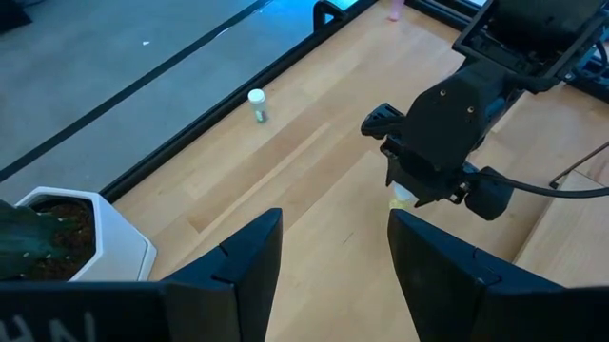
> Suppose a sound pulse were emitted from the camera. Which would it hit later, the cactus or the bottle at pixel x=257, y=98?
The bottle.
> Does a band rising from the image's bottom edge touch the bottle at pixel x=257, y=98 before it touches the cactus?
No.
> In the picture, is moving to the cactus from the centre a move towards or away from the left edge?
Towards.
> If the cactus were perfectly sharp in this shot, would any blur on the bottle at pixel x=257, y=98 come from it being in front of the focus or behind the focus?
Behind the focus.
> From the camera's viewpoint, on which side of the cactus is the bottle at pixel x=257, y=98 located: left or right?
Right.
